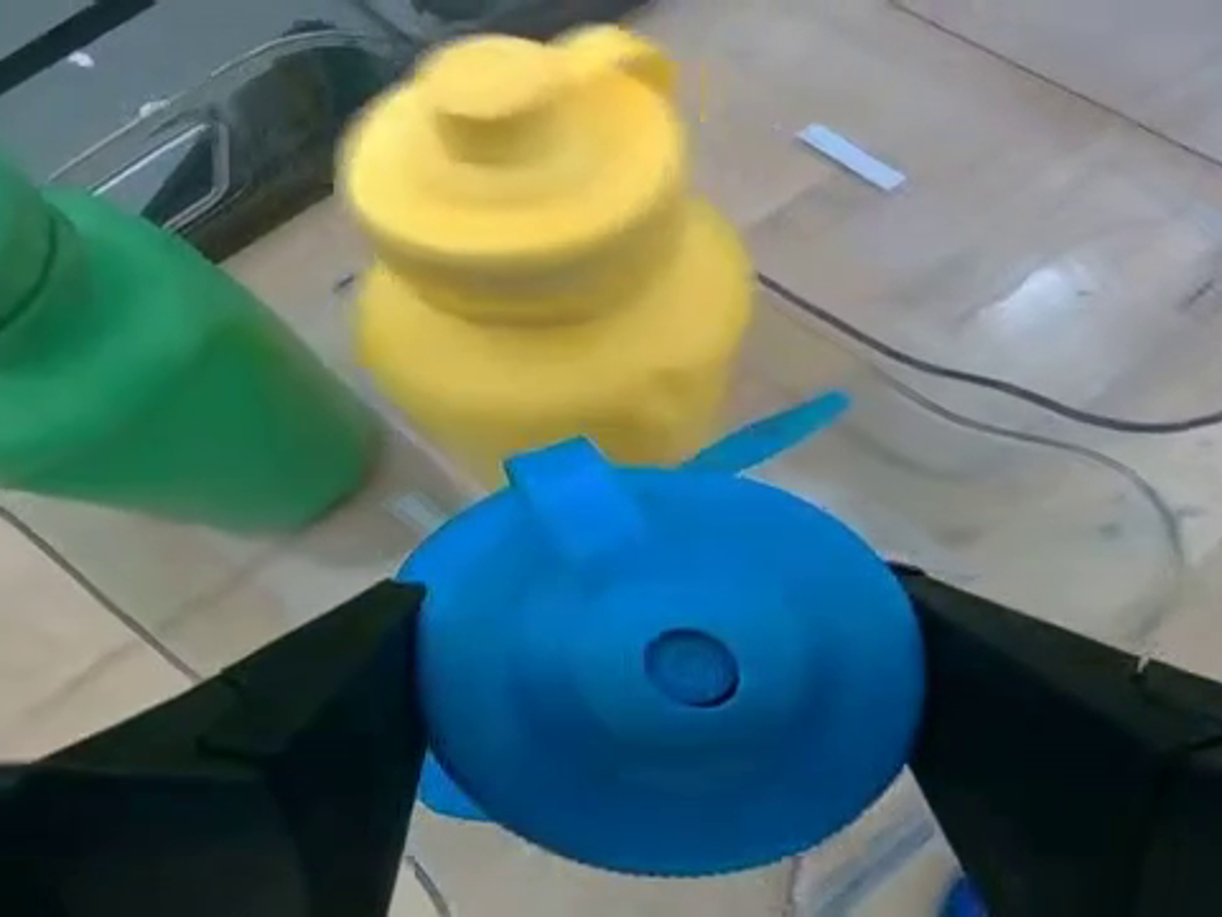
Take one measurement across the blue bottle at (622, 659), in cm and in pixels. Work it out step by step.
Real size ≈ 5.3 cm
Edge pixels: (420, 678), (917, 633)
Size in pixels = √((917 − 420)² + (678 − 633)²) = 499 px
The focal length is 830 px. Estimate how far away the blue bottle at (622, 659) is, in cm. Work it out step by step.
Depth = focal length × real size ÷ size in pixels = 830 × 5.3 ÷ 499 = 8.8 cm
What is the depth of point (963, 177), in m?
0.28
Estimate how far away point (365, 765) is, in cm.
8.1
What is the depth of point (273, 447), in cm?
22.1
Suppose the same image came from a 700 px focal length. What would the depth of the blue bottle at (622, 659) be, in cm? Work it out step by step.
Depth = focal length × real size ÷ size in pixels = 700 × 5.3 ÷ 499 = 7.4 cm
